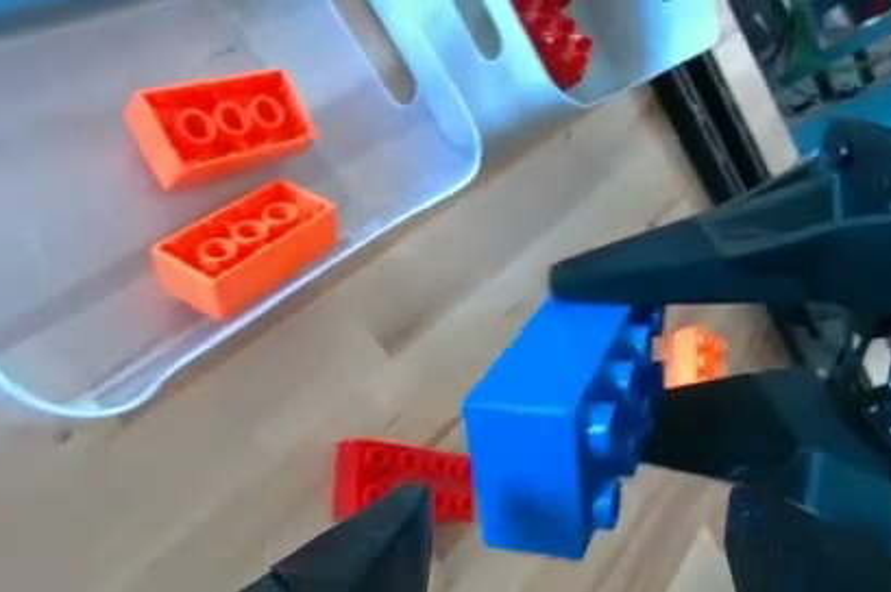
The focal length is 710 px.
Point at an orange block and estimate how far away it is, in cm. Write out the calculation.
Position in the image: (229, 260)
Edge pixels: (169, 293), (331, 205)
Span in the image = sqrt((331 - 169)^2 + (293 - 205)^2) = 184 px
Physical span ≈ 7.2 cm
Depth = focal length * physical span / span in the image = 710 * 7.2 / 184 = 27.8 cm
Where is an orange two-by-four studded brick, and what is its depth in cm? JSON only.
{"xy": [693, 351], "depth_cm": 48.2}
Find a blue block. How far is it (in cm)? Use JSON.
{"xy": [558, 403], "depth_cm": 13.3}
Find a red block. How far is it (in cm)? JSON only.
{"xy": [375, 464], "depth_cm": 30.4}
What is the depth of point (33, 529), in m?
0.24
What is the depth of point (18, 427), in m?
0.24
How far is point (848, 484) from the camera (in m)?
0.17
